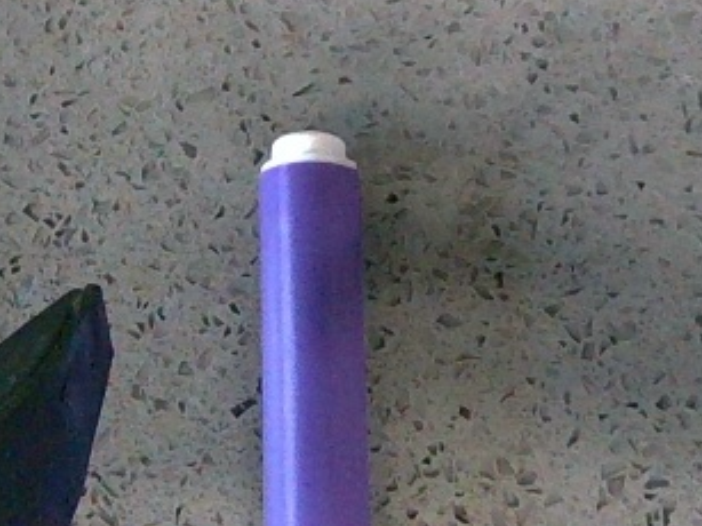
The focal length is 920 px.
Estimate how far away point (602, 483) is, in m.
0.136
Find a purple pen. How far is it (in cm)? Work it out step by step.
Position in the image: (314, 332)
Endpoints: (264, 402), (365, 400)
Apparent size = sqrt((365 - 264)**2 + (402 - 400)**2) = 101 px
Physical size ~ 1.5 cm
Distance = focal length * physical size / apparent size = 920 * 1.5 / 101 = 13.7 cm
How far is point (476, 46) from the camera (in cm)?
15.6
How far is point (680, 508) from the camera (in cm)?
13.5
